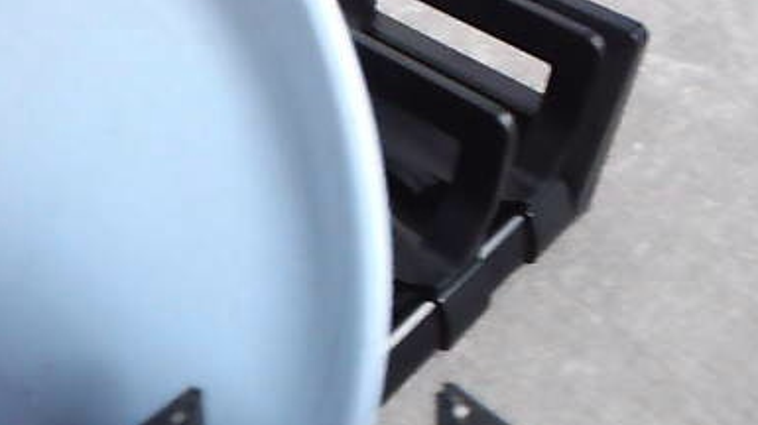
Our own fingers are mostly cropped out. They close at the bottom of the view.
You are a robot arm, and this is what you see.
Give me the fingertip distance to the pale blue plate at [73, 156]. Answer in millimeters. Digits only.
84
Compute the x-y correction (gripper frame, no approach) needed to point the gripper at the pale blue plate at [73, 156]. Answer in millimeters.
left 51; up 23
